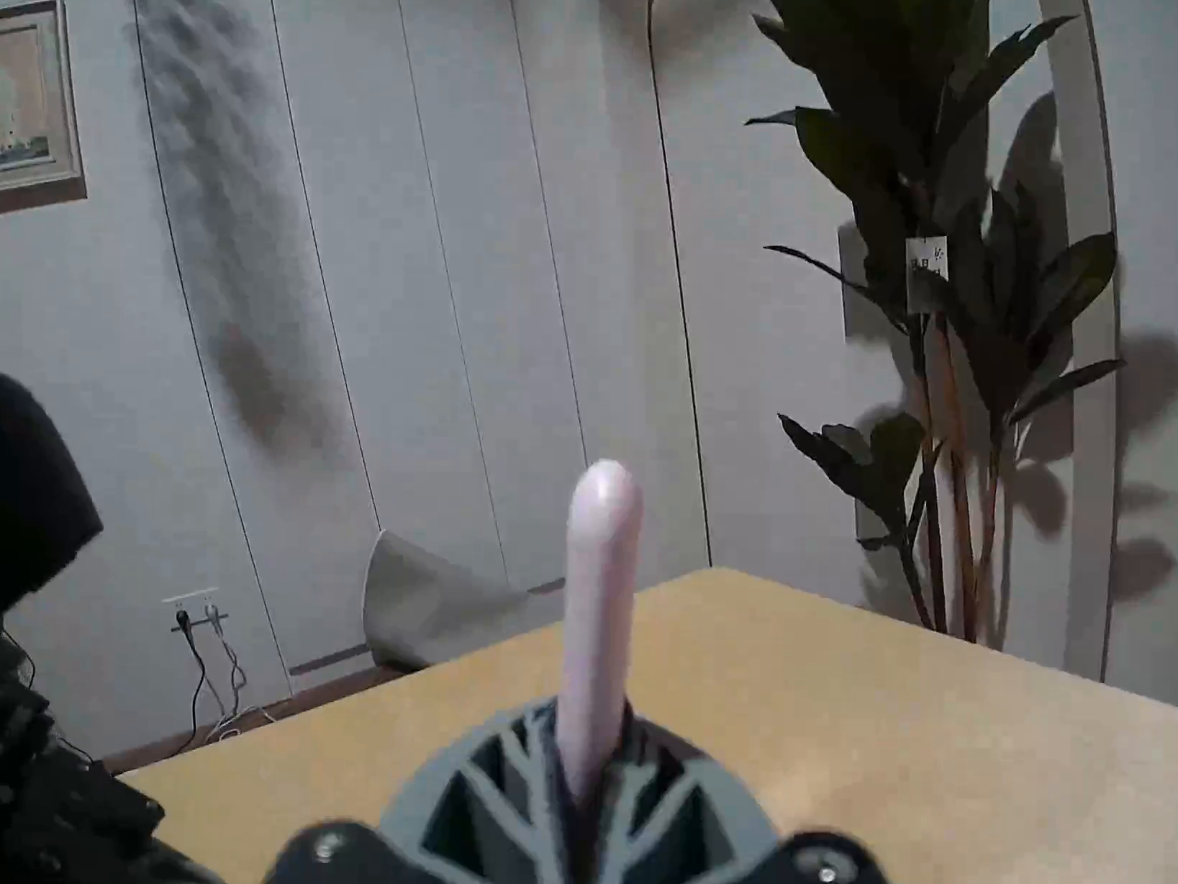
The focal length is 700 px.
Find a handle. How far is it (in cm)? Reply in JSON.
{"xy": [598, 603], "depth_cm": 9.3}
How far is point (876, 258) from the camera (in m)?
1.142
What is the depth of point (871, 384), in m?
1.480
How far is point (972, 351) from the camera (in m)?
1.119
